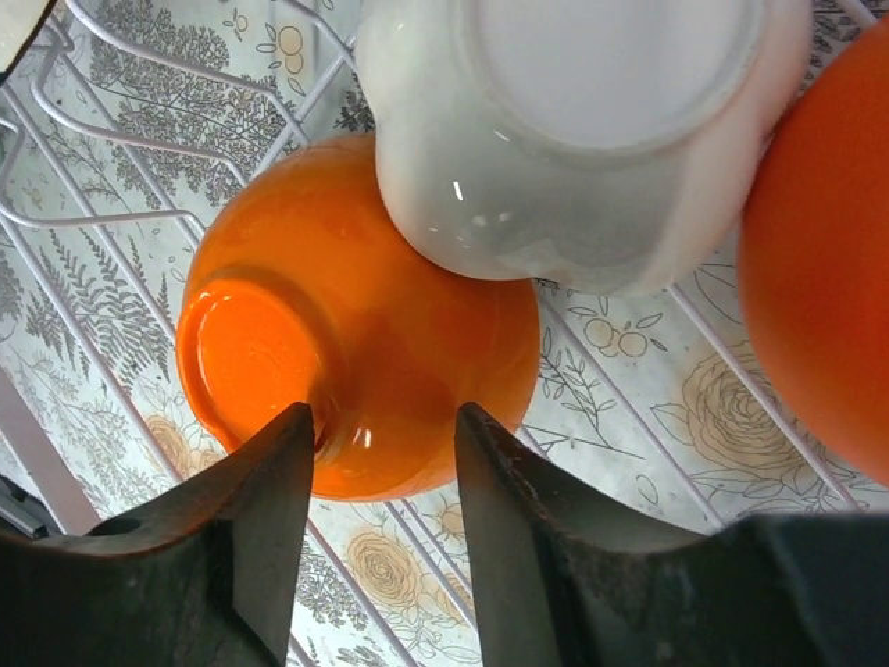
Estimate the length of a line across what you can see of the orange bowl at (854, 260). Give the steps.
Real size: about 8.0 cm
Opposite edges: (854, 43), (854, 463)
Size in the image = 463 - 43 = 420 px
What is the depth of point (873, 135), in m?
0.096
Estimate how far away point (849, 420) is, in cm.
11.0
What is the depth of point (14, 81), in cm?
31.3
